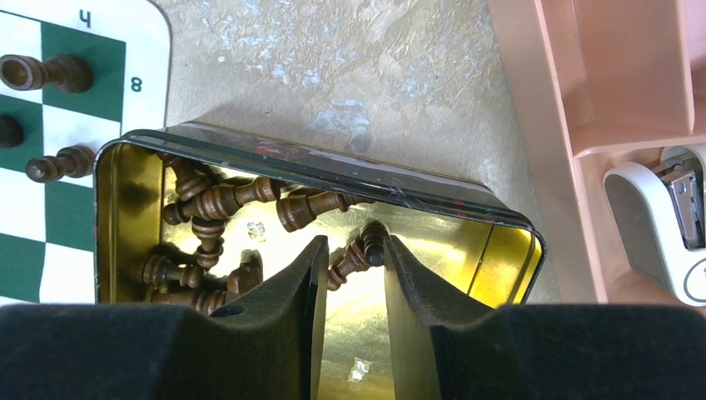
Quick check: the gold tin at (476,242) or the board at (113,32), which is closer to the claw?
[A] the board
[B] the gold tin
B
